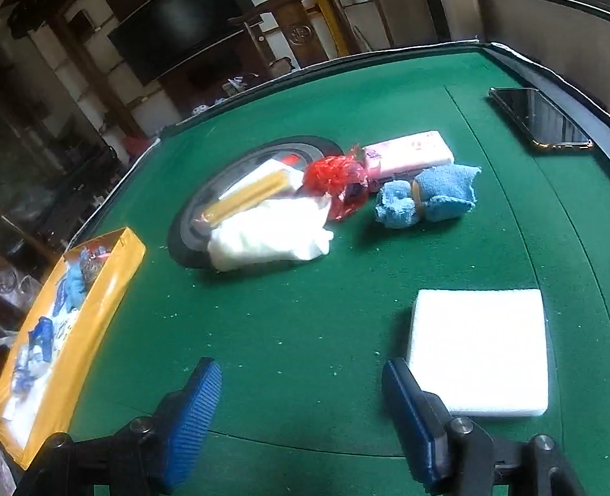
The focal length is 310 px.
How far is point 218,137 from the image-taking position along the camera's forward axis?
0.561 meters

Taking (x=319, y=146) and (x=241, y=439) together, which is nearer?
(x=241, y=439)

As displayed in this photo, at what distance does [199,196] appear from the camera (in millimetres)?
403

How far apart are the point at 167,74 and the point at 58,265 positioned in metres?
2.641

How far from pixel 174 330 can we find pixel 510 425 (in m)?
0.258

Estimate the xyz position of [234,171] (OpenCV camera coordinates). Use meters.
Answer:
(-0.095, -0.105, 0.408)

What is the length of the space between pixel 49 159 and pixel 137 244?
361.5 cm

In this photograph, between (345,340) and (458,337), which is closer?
(458,337)

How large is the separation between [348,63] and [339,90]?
0.143 metres

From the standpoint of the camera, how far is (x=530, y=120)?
0.841ft

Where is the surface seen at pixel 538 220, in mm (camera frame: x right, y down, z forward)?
(175, -27, 185)

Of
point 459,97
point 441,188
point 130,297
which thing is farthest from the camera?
point 459,97

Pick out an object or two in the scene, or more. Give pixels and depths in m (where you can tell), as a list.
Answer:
- white cloth (271, 237): 0.228 m
- phone (541, 118)
- pink pack (407, 153): 0.246 m
- blue cloth (427, 194): 0.205 m
- red wrapper (339, 176): 0.247 m

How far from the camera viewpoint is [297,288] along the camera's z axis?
0.746 feet

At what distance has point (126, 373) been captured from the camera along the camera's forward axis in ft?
0.765

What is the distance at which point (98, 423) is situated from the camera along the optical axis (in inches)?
7.99

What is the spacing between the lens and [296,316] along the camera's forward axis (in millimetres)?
211

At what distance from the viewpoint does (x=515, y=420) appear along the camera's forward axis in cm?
11.2
